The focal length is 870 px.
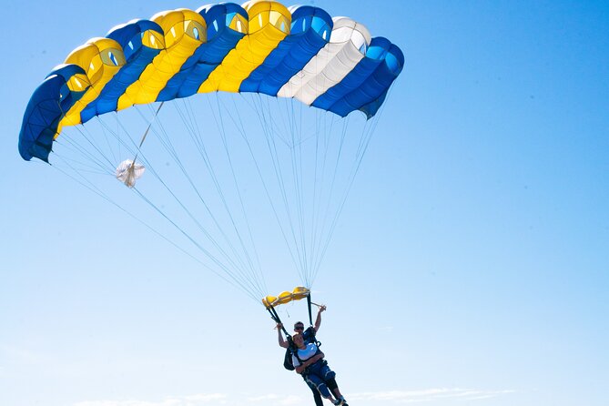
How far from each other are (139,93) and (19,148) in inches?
112

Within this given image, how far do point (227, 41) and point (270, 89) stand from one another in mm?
3196

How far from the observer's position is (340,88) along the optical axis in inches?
790

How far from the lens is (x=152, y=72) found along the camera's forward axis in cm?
1766

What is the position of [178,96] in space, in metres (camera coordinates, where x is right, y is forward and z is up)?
(-2.69, 18.67, 2.27)

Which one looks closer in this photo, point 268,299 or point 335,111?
point 268,299

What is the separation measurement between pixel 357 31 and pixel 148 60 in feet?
15.5

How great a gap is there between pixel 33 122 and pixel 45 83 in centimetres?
94

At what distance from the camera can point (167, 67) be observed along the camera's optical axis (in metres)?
17.5

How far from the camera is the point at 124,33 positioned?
15961mm

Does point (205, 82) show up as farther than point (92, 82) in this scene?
Yes

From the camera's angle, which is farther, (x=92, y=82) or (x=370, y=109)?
(x=370, y=109)

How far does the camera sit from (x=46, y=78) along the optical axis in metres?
15.5

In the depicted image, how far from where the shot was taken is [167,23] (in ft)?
53.7

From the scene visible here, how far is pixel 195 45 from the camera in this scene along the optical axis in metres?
16.7

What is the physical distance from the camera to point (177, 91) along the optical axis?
18.6 metres

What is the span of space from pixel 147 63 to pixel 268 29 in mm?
2501

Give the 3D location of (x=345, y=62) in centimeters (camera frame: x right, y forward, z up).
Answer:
(90, 1923, 310)

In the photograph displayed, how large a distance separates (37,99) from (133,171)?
332cm

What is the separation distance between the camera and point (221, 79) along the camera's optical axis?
62.9 ft

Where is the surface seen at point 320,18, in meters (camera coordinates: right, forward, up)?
(0.33, 17.67, 3.74)
